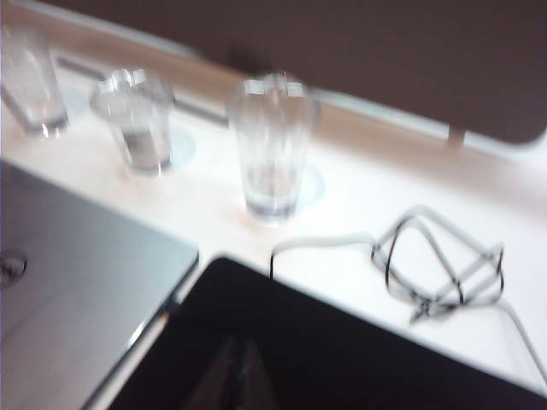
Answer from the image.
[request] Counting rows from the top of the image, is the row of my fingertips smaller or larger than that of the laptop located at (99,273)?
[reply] larger
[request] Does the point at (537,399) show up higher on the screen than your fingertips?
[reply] no
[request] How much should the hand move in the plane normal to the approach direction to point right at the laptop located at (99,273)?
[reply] 0.180 metres to the left, 0.189 metres down
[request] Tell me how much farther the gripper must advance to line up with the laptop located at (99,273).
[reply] 0.238 metres
